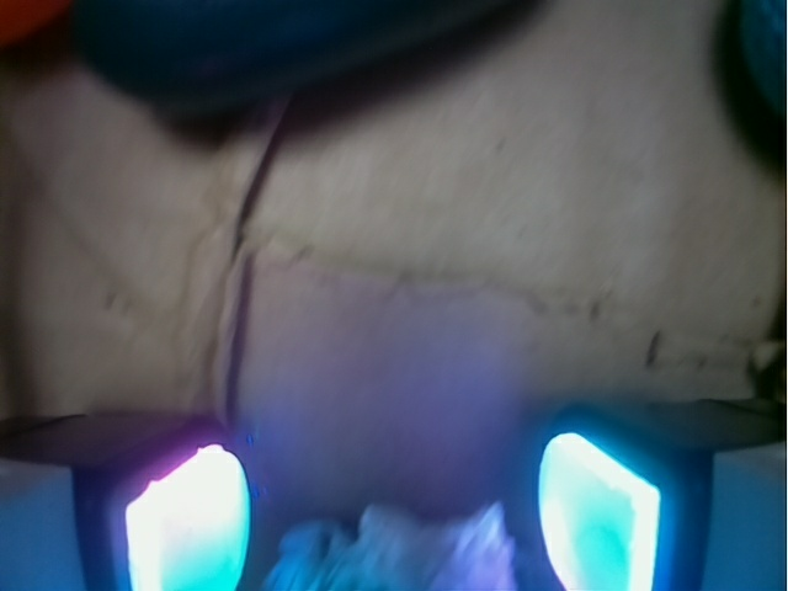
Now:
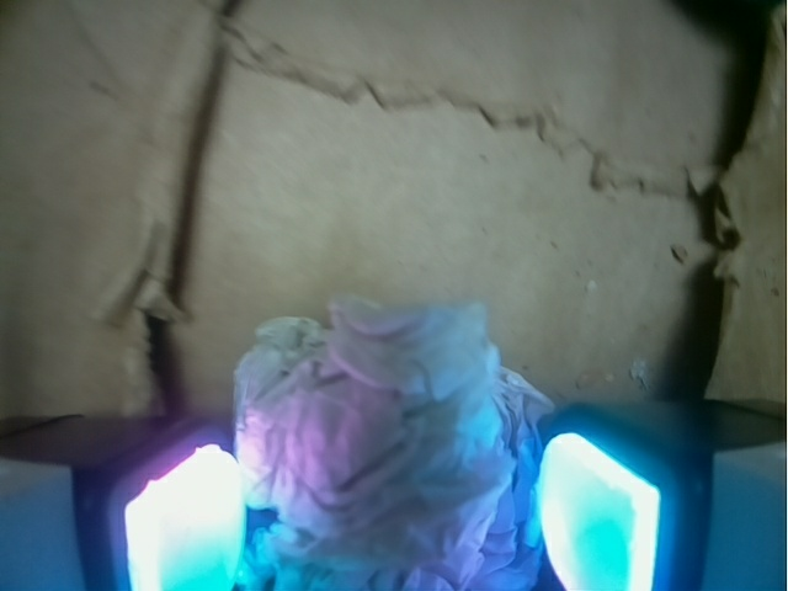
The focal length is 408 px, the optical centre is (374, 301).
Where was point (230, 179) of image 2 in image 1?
[265, 385]
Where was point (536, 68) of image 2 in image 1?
[588, 245]
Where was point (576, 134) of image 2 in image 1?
[632, 314]
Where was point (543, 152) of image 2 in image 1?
[595, 336]
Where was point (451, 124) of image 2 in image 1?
[495, 315]
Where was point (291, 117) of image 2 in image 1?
[324, 319]
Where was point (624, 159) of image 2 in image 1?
[683, 335]
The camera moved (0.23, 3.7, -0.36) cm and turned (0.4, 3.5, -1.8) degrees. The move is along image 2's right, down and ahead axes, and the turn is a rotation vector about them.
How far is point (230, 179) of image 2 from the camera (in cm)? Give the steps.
Match in image 1: (265, 385)
Lens distortion: small
Corrected for the turn = (265, 385) rotated by (-0.4, -3.5, 1.8) degrees = (235, 386)
Parallax in y = 386 - 179 = 207 px
Pixels from centre = 386 - 301 = 85 px
Depth = (focal length * move down - pixels from centre * move ahead) / parallax = (408 * 3.7 - 85 * (-0.36)) / 207 = (1509.6 - (-30.6)) / 207 = 1540.2 / 207 = 7.4 cm
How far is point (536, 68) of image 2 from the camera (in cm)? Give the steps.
Match in image 1: (588, 245)
Lens distortion: too large to triangulate
Estimated depth ≈ 7.6 cm
